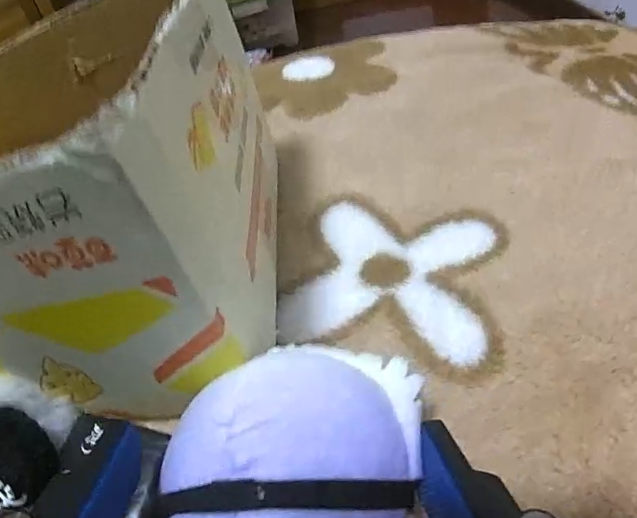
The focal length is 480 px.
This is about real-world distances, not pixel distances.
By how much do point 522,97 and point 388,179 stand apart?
0.102 metres

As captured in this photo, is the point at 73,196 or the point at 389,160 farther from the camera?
the point at 389,160

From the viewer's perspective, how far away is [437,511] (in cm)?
8.8

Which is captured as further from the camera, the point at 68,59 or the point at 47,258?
the point at 68,59

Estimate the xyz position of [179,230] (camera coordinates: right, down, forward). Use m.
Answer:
(-0.030, -0.007, 0.101)

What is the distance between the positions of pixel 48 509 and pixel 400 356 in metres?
0.114

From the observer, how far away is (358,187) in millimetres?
215

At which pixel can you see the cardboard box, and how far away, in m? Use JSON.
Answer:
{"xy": [61, 262], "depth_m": 0.096}

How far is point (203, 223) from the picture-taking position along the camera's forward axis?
113 mm

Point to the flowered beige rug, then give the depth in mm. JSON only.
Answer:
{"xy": [628, 269], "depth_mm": 149}

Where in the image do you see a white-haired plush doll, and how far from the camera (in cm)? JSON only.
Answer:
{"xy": [285, 488], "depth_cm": 8.6}

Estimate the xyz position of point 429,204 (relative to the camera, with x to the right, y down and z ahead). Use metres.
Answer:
(0.046, -0.023, 0.197)

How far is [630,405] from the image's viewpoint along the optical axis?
0.393ft

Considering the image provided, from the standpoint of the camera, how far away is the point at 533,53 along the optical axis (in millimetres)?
276

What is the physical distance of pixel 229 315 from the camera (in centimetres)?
12.4

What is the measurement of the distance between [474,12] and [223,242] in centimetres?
178.2

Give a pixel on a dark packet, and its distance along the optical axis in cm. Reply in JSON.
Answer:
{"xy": [100, 449], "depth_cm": 9.0}

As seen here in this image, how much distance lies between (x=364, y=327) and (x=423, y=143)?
0.349 feet

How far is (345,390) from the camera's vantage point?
0.337 feet

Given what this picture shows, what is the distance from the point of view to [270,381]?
103 millimetres

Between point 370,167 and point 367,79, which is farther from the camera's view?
point 367,79
